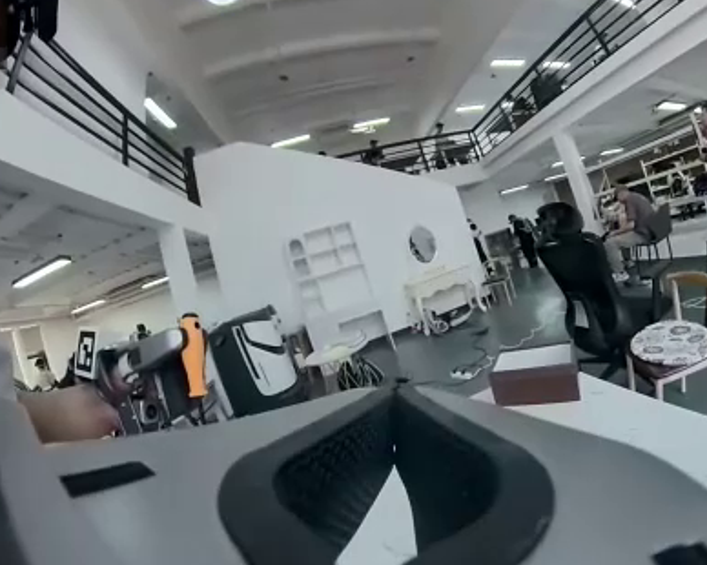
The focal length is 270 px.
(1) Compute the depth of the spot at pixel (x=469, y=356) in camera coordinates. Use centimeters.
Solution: 252 cm.
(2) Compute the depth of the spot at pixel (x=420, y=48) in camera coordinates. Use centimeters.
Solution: 518 cm.
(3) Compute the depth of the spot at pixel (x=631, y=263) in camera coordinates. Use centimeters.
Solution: 264 cm.
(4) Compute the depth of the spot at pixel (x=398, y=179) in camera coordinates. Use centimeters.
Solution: 394 cm.
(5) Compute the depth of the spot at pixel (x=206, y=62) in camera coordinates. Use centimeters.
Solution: 438 cm.
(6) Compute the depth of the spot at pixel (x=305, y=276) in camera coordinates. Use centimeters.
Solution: 384 cm.
